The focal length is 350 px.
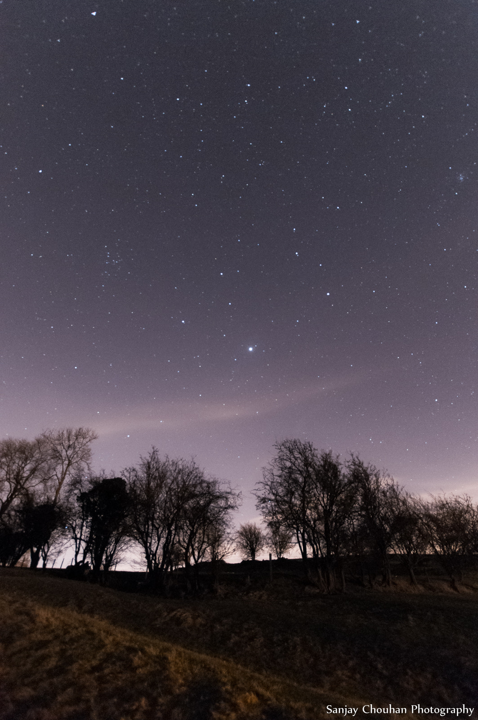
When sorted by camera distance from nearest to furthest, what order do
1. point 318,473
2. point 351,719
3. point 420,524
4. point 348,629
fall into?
point 351,719 < point 348,629 < point 318,473 < point 420,524

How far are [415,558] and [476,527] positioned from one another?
13.1 m

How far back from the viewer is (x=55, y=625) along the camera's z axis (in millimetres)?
14594

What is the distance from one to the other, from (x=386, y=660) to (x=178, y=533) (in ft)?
69.3

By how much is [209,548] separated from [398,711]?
2698 cm

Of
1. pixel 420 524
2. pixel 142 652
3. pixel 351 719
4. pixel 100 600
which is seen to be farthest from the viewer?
pixel 420 524

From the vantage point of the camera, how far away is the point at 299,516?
28.9 meters

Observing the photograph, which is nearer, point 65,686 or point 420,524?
point 65,686

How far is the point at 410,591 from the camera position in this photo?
31984 millimetres

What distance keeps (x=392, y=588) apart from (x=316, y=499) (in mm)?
12005

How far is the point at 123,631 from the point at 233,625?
5.96 meters

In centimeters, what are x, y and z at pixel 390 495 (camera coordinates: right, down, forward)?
(1633, 1452, 3762)

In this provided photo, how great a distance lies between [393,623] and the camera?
1858 cm

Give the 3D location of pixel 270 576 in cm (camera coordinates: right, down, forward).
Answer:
(278, 1882, 3050)

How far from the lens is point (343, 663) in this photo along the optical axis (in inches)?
556

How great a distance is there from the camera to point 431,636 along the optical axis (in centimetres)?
1681

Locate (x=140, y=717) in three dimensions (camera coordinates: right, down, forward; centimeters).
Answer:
(-259, 939, 920)

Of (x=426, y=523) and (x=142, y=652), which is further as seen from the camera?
(x=426, y=523)

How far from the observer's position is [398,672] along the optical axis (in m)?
13.4

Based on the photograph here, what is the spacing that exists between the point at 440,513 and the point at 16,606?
42990 millimetres

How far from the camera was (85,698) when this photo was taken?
32.1 feet

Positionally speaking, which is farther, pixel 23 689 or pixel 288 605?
pixel 288 605

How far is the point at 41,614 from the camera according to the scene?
1547cm
